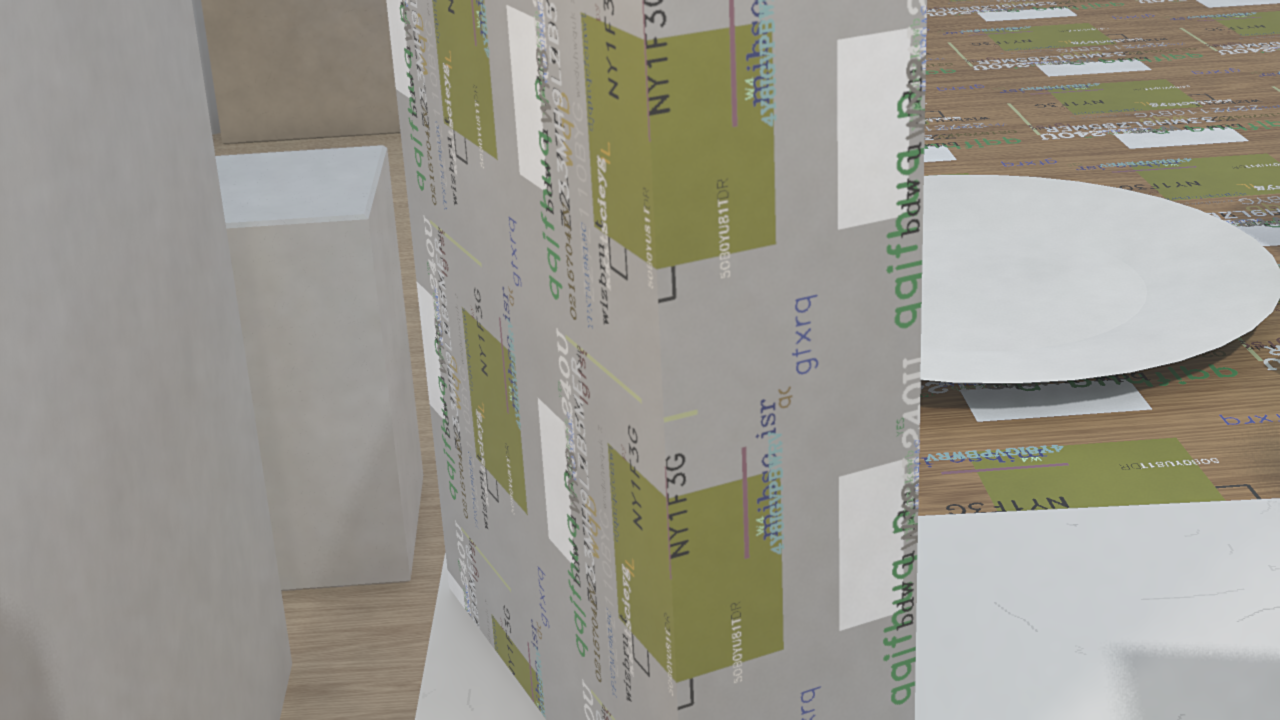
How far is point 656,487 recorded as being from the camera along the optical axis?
1.260 feet

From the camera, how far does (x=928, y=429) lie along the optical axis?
669 mm

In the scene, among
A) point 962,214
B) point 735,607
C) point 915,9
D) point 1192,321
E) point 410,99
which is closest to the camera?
point 915,9

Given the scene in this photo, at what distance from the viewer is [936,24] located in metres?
1.295

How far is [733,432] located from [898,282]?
50 mm

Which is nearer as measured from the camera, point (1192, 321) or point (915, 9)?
point (915, 9)

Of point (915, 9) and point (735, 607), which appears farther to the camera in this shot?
point (735, 607)

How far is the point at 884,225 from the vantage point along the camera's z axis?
37.9cm

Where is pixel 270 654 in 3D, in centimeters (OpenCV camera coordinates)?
(-33.2, 26.4, 155.8)

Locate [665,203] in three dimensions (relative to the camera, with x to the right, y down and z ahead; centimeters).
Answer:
(0.5, -3.2, 35.4)

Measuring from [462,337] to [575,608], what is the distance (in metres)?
0.090

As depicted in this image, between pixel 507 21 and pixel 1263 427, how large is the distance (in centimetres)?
38.0

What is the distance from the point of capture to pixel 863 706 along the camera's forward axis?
0.426m

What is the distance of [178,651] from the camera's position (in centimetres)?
121.8

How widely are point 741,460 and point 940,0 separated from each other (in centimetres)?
105.5

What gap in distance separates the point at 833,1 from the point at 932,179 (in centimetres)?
56.5

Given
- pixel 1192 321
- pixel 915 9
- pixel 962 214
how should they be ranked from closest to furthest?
1. pixel 915 9
2. pixel 1192 321
3. pixel 962 214

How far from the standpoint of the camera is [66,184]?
102.4cm

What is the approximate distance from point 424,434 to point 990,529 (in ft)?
5.166

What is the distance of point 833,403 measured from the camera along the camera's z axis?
1.280 feet

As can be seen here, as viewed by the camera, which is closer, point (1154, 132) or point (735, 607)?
point (735, 607)

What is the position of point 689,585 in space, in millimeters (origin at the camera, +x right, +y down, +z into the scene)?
(11, 51, 390)

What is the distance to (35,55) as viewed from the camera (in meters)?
0.980
